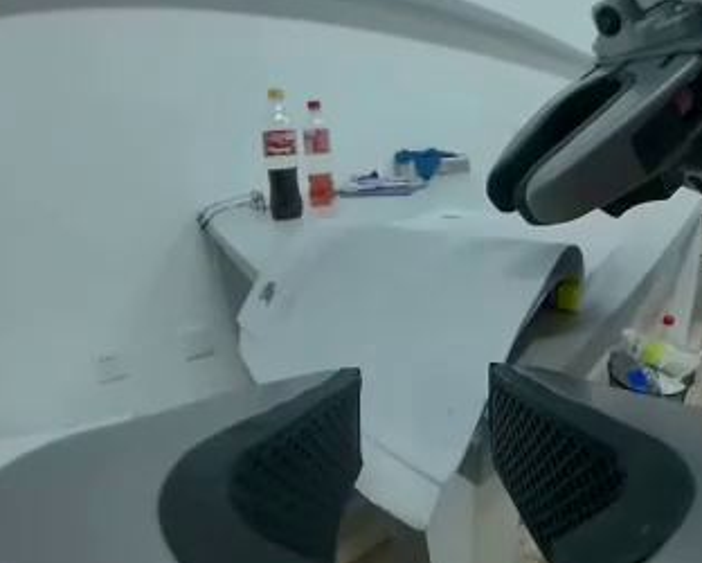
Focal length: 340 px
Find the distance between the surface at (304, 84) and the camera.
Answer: Roughly 0.963 m.
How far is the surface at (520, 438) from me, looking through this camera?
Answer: Estimated at 0.088 m.
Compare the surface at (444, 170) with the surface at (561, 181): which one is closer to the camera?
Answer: The surface at (561, 181) is nearer.
